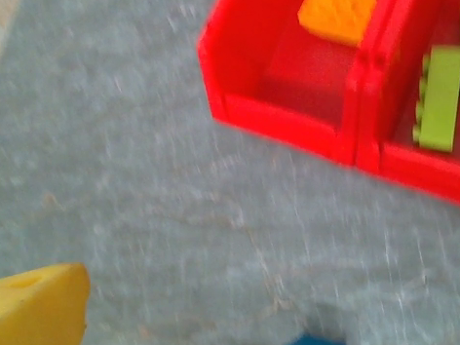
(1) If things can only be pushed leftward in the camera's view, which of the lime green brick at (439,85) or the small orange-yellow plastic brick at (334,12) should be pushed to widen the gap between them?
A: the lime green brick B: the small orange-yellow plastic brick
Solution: B
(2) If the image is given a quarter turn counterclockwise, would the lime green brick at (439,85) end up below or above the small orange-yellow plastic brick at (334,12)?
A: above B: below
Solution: A
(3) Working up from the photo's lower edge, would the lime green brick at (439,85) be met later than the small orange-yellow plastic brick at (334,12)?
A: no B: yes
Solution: A
